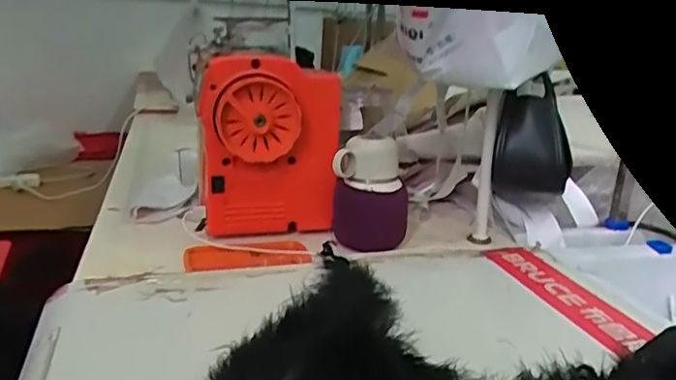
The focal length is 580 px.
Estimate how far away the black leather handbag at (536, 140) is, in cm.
70.2
